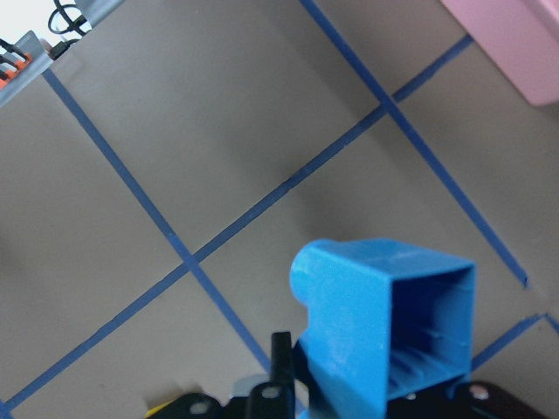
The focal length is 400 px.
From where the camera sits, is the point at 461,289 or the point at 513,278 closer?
the point at 461,289

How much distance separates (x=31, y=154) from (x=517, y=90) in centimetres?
47.0

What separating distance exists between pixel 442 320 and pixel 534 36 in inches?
12.32

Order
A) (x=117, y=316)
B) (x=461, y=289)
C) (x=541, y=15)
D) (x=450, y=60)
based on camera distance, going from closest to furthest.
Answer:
(x=461, y=289)
(x=541, y=15)
(x=450, y=60)
(x=117, y=316)

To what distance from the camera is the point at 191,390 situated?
1.298 feet

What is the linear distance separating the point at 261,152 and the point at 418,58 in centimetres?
17.1

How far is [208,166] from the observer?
39.1 centimetres

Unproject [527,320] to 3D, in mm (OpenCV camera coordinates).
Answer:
(229, 102, 376)

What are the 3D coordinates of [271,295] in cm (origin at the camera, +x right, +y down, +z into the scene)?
(-1.0, 8.1, 39.0)

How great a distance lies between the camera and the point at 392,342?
0.456 ft

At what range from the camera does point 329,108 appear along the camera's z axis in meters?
0.38

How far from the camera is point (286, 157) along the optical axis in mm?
387

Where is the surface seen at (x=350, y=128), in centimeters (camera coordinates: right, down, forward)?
(6.5, -7.8, 38.2)

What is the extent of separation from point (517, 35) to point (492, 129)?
0.265 feet

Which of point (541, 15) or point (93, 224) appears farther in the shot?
point (93, 224)

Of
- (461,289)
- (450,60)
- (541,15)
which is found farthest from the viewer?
(450,60)

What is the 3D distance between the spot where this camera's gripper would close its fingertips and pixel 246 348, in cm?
24.8

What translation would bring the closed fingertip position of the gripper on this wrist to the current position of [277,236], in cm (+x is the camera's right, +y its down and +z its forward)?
(-1.7, -3.3, 22.8)

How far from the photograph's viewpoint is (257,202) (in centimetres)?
38.9

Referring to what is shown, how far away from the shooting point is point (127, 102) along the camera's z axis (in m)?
0.40

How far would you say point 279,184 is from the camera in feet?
1.27

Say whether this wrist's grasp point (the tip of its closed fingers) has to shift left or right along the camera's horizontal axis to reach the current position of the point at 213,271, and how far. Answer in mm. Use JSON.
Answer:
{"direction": "left", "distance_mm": 79}

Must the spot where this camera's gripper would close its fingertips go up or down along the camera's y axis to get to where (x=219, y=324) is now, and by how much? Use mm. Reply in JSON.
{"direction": "down", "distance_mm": 52}

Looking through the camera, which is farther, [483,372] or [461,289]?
[483,372]

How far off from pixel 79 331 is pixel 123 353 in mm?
50

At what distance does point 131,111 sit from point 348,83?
8.32 inches

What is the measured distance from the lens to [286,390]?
113mm
